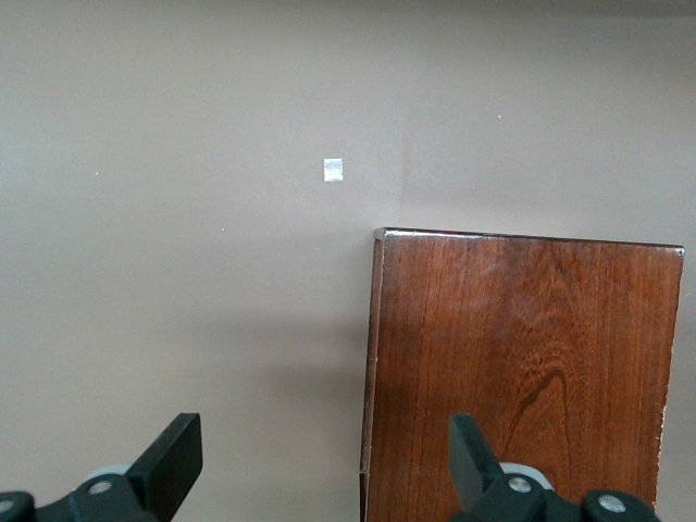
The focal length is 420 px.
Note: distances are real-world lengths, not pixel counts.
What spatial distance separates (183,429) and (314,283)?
0.434m

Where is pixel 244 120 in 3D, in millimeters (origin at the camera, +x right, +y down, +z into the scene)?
(-141, -192, 553)

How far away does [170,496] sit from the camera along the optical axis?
12.7cm

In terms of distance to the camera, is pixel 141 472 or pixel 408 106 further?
pixel 408 106

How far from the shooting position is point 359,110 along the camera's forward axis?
0.552 m

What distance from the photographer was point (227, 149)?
556mm

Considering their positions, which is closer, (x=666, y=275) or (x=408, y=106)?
(x=666, y=275)

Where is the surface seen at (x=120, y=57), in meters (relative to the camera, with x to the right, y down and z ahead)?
(-0.303, -0.274, 0.548)

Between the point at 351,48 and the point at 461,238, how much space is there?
0.336m

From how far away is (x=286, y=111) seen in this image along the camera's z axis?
0.552 meters

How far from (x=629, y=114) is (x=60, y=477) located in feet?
3.034

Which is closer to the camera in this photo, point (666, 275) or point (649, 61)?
point (666, 275)

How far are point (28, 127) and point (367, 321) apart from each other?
1.702ft

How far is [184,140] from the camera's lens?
0.556m

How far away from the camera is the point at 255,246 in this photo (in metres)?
0.566

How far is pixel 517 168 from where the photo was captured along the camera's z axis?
0.558 m

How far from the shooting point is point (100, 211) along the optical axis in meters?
0.563
